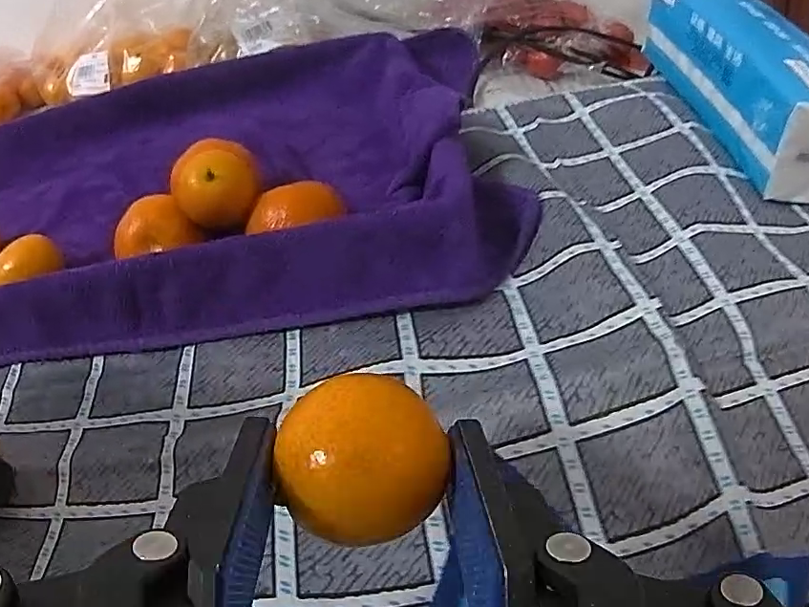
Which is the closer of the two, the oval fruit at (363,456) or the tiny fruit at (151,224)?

The oval fruit.

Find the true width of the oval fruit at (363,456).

About 32 millimeters.

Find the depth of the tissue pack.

About 195 millimeters.

